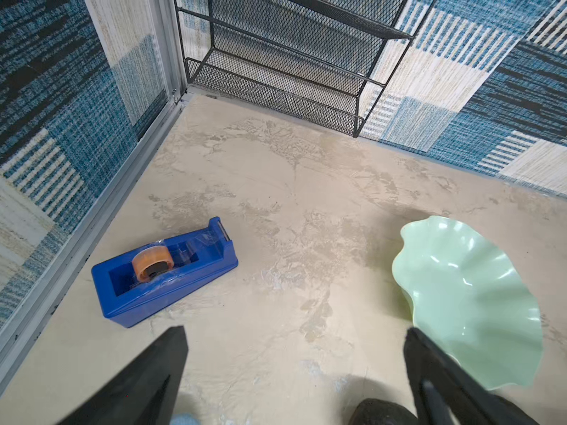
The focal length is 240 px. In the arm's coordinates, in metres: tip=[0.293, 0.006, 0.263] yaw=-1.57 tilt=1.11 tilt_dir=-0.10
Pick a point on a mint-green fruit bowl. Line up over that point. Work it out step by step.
Mint-green fruit bowl: pixel (473, 303)
Where the gripper would land: (248, 376)
Error right in the picture ≈ 0.364 m
Error up in the picture ≈ 0.096 m
Picture right, in the arm's axes = (cos(yaw), sin(yaw)) = (cos(-1.57), sin(-1.57)) = (0.001, -1.000)
Picture up, in the arm's axes = (-sin(yaw), cos(yaw)) = (1.000, 0.001)
Move = error right · picture right + error up · picture up = 0.364 · (0.001, -1.000) + 0.096 · (1.000, 0.001) = (0.096, -0.364) m
New position = tip + move = (0.293, 0.006) + (0.096, -0.364) = (0.389, -0.358) m
Distance to move = √(0.096² + (-0.364)²) = 0.376 m
Lined up before the move (within 0.02 m)? 0.376 ≥ 0.02, so no
